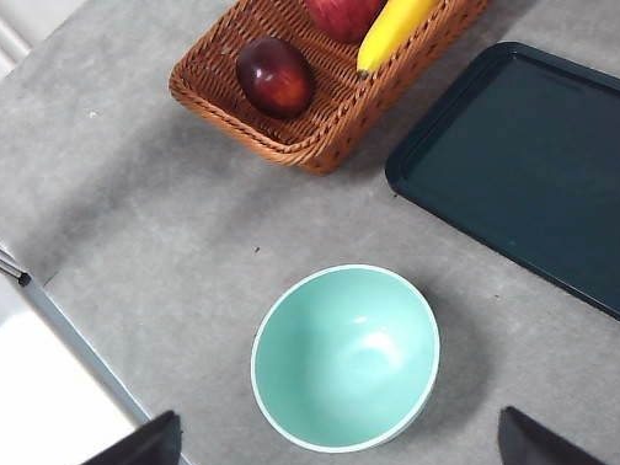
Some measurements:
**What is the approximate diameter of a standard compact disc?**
About 12 centimetres

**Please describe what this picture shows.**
The picture shows a bowl, a flat tray and a wicker basket containing fruit on a grey surface, with dark gripper tips visible at the bottom edge.

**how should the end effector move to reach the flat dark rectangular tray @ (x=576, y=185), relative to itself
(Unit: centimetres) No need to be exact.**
17 right; 0 up; 29 forward

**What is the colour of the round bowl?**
Light mint green

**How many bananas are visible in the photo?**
There is one banana visible.

